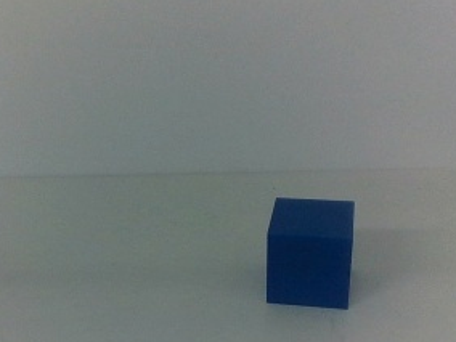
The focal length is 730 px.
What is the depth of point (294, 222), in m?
0.444
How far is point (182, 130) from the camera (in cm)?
63.6
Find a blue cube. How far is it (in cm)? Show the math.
Pixel: (313, 223)
Edges: (307, 305), (312, 199)
Size in the image = sqrt((312 - 307)**2 + (305 - 199)**2) = 106 px
Actual size ~ 6.8 cm
Depth = focal length * actual size / size in the image = 730 * 6.8 / 106 = 46.8 cm
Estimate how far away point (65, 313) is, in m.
0.458
